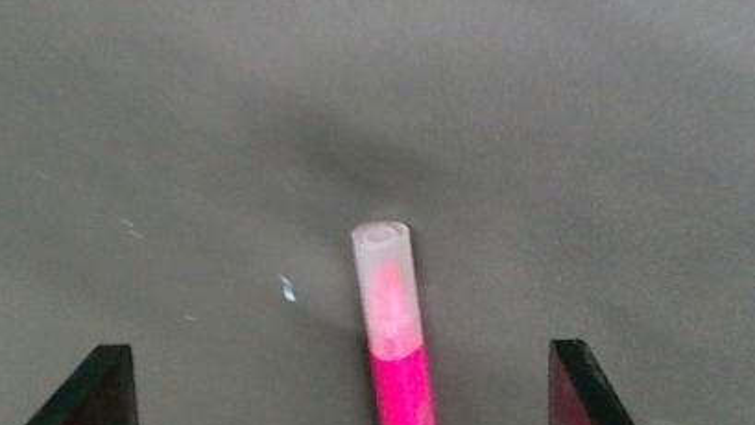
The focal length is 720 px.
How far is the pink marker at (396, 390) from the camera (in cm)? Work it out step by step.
Physical size ~ 1.6 cm
Edges: (376, 393), (430, 385)
Size in pixels = sqrt((430 - 376)**2 + (393 - 385)**2) = 55 px
Depth = focal length * physical size / size in pixels = 720 * 1.6 / 55 = 20.9 cm
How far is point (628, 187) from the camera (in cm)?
18.7
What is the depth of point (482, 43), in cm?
18.0
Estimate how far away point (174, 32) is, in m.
0.19
